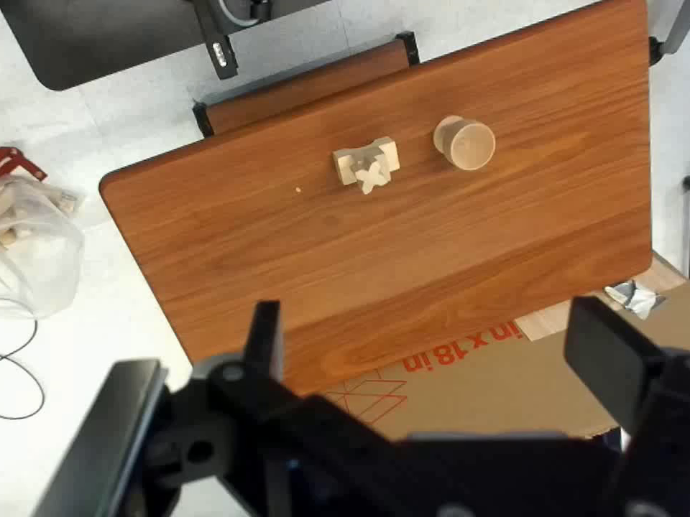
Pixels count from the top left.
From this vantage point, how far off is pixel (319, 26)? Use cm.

Its depth is about 118.5 cm.

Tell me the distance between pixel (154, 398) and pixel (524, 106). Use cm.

roughly 55.3 cm

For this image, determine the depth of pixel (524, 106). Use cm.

I'd estimate 56.9 cm.

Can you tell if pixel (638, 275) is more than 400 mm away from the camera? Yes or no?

yes

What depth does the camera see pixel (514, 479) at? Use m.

Approximately 0.087 m.

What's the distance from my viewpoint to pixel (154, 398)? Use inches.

4.1 in from the camera.

